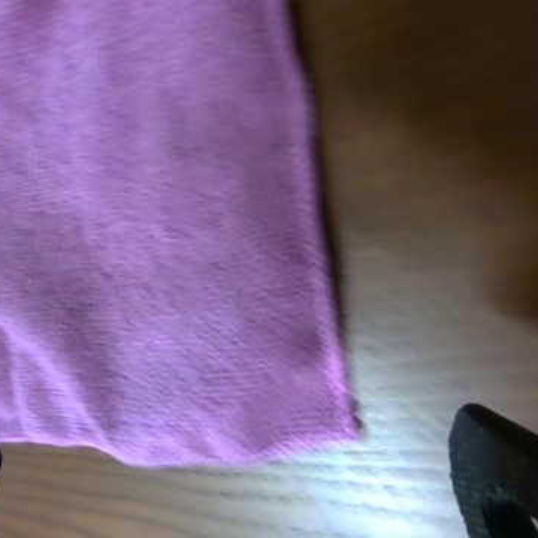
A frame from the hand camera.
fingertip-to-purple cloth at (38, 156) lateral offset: left by 0.06 m
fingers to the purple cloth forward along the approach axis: 0.10 m
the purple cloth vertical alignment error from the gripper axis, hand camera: up by 0.04 m
